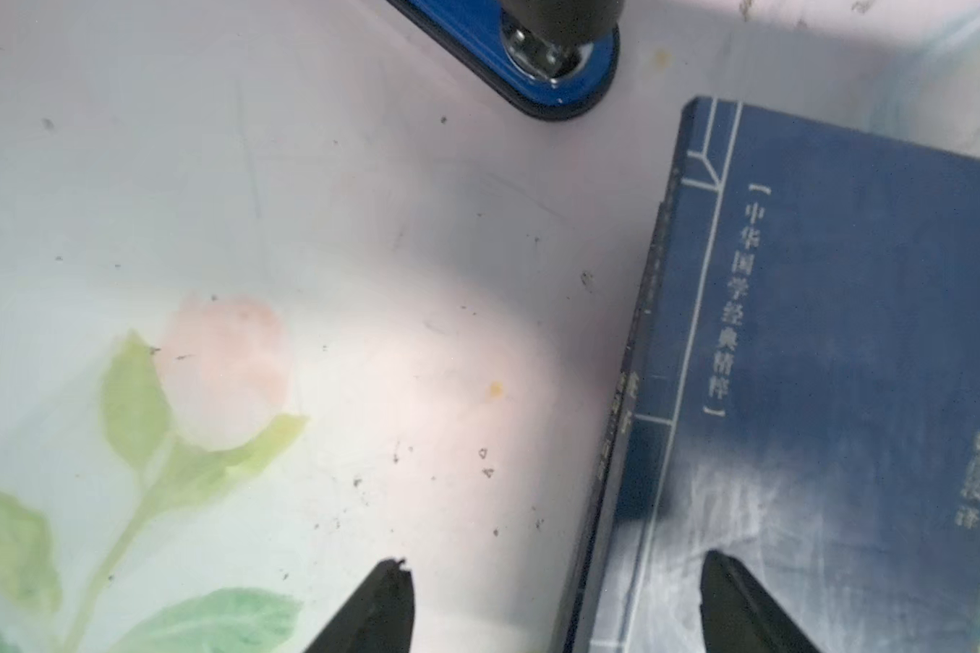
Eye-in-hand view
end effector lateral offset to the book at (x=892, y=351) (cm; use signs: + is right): 7.5
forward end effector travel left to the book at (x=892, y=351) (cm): 2.9
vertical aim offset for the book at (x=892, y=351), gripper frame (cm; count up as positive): 2.7
